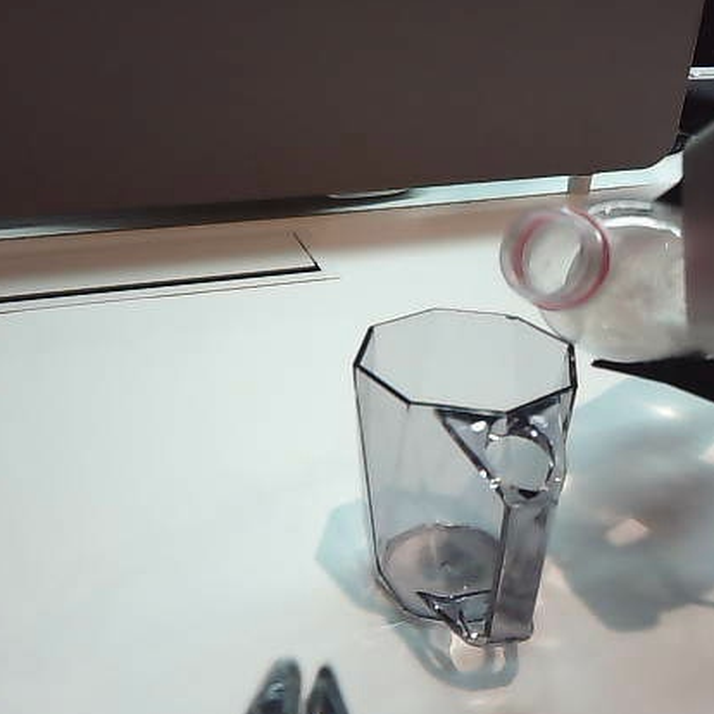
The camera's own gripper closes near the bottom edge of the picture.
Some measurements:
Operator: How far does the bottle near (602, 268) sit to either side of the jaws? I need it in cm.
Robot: 8.4cm to the right, more or less.
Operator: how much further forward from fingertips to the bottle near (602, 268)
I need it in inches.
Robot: Approx. 7.6in.
